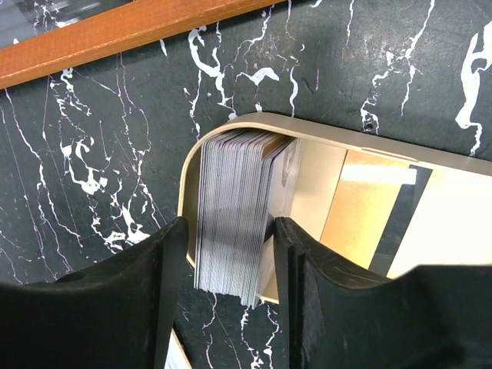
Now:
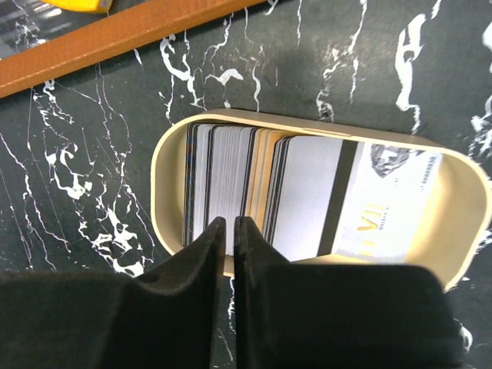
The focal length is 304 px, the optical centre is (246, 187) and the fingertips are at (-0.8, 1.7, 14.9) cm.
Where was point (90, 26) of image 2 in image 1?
[112, 11]
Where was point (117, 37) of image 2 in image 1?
[141, 26]
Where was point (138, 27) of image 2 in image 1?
[166, 15]
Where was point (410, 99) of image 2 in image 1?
[472, 116]
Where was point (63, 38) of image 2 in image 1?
[82, 24]
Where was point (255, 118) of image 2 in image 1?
[291, 126]
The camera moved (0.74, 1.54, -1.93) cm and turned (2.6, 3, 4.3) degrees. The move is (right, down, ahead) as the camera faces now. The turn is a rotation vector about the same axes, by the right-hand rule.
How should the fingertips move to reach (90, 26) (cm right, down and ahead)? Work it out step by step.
Same point in image 1: (112, 11)
Lens distortion: small
Without the rotation = (112, 11) rotated by (-2.6, -3, -4.3) degrees = (84, 36)
Shift in y = 36 − 26 = 10 px
Pixels from centre = 36 − 187 = -151 px
Depth = (focal length × move down − pixels from centre × move ahead) / shift = (304 × 1.54 − (-151) × (-1.93)) / 10 = (468.16 − 291.43) / 10 = 176.73 / 10 = 17.7 cm
Right of the camera ≈ -9.2 cm
Down from the camera ≈ -9.5 cm
Offset = (right, down, depth) − fingertips = (-9.2, -9.5, 17.7) − (-0.8, 1.7, 14.9) = (-8.4, -11.2, 2.8) cm
Between the fingers? no
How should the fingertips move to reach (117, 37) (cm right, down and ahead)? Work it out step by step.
Same point in image 1: (141, 26)
Lens distortion: small, but the parallax is too slight for a reliable depth
Depth ≈ 16.8 cm
Right of the camera ≈ -7.3 cm
Down from the camera ≈ -8.4 cm
Offset = (right, down, depth) − fingertips = (-7.3, -8.4, 16.8) − (-0.8, 1.7, 14.9) = (-6.5, -10.1, 1.9) cm
Between the fingers? no
